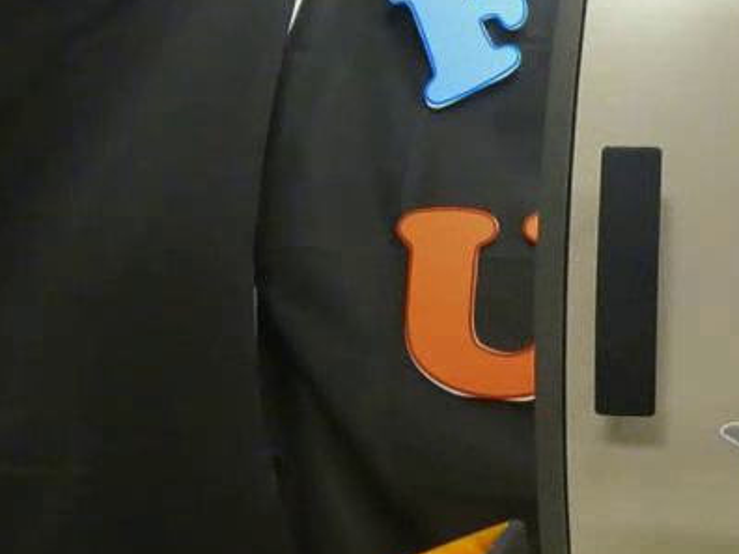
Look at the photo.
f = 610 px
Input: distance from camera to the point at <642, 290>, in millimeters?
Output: Roughly 259 millimeters.
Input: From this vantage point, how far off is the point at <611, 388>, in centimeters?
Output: Roughly 26.4 centimeters.
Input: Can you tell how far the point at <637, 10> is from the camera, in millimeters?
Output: Roughly 287 millimeters.
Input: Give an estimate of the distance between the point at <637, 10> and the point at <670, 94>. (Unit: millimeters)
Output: Roughly 66 millimeters.
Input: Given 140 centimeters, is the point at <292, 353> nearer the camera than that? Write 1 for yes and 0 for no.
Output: 1
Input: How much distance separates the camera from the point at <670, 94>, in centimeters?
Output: Roughly 27.4 centimeters.
